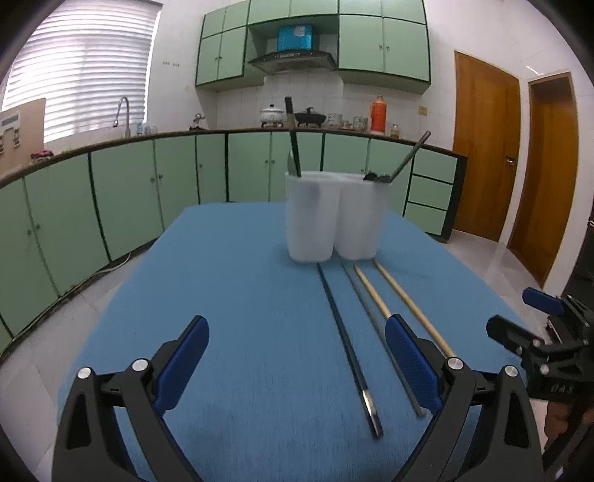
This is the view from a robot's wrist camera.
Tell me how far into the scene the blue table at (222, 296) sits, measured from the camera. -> 25.0 centimetres
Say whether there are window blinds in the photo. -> Yes, there are.
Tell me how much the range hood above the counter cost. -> Can't tell from a photo.
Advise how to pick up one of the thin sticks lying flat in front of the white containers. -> Grip it near the middle, across its width.
